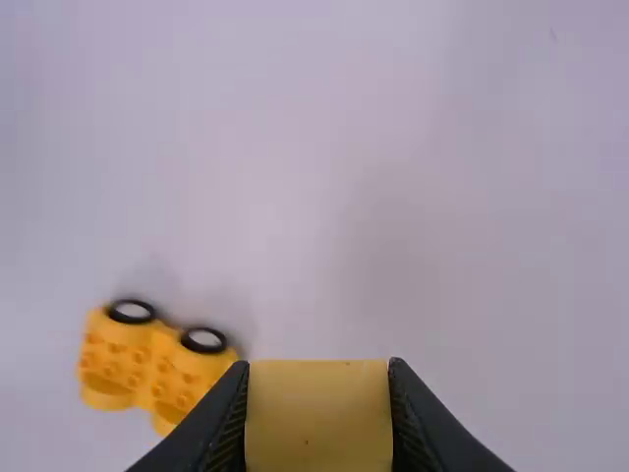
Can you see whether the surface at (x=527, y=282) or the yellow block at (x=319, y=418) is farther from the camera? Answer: The surface at (x=527, y=282)
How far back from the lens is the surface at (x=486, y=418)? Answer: 22.0 centimeters
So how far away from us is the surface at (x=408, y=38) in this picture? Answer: 19.9 centimeters
